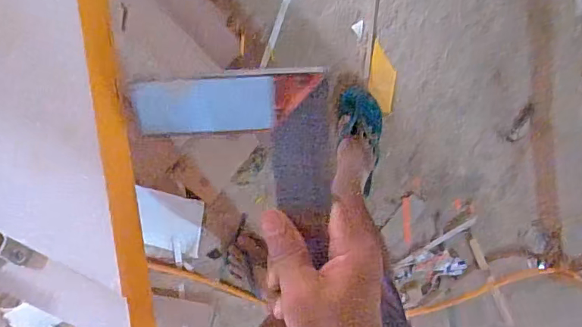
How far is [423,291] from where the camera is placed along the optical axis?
1.220 m

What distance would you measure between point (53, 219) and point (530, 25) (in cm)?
122.1

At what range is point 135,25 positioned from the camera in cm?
104.7

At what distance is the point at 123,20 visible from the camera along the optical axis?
1.039m

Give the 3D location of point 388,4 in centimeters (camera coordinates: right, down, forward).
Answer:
(22.2, -36.2, 112.6)

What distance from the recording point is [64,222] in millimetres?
326

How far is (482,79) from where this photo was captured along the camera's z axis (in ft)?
3.863

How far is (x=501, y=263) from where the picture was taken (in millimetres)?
1219

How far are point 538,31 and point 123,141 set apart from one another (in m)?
1.185

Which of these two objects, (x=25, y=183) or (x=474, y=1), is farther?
(x=474, y=1)

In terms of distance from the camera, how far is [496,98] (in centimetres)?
118.1

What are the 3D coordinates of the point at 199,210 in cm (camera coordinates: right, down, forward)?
(-21.7, 11.4, 117.9)

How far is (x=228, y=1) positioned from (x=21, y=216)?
2.939 feet

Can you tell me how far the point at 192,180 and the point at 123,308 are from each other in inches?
32.38

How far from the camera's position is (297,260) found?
33.2 centimetres

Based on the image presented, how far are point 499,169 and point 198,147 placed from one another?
725 mm

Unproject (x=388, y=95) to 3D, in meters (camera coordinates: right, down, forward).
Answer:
(0.227, -0.157, 1.143)

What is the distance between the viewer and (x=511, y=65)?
1.164 meters

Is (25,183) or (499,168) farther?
(499,168)

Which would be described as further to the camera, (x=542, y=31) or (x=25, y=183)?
(x=542, y=31)

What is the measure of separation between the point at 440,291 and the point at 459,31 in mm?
640
